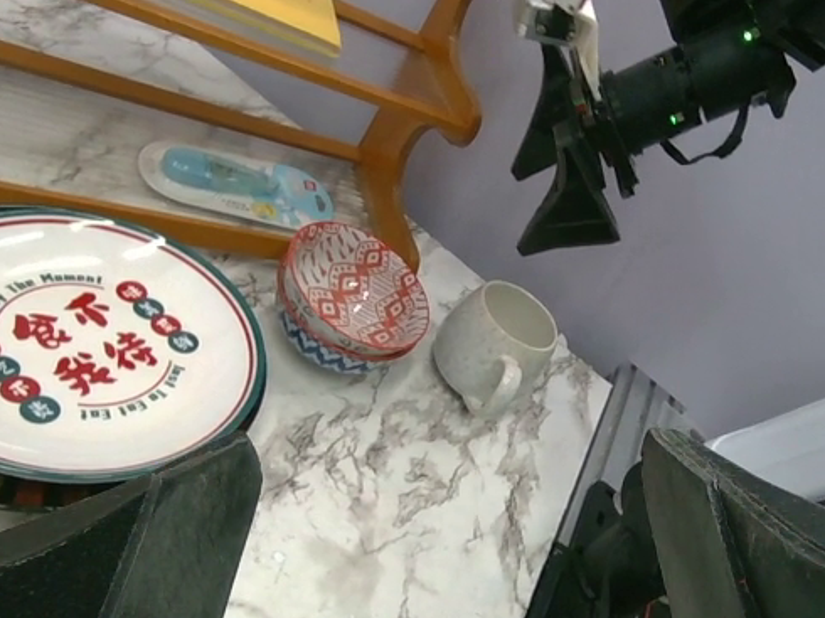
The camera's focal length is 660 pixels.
[request] How far must the fingertips go to be at the plate seen at (98,349)? Report lengths in cm.
[reply] 32.9 centimetres
[request] What advance is still needed to bring the fingertips level with the mug seen at (495,344)? Report lengths in cm.
[reply] 26.8 centimetres
[request] Relative to the TCP, is the mug seen at (495,344) off to the right?
[reply] yes
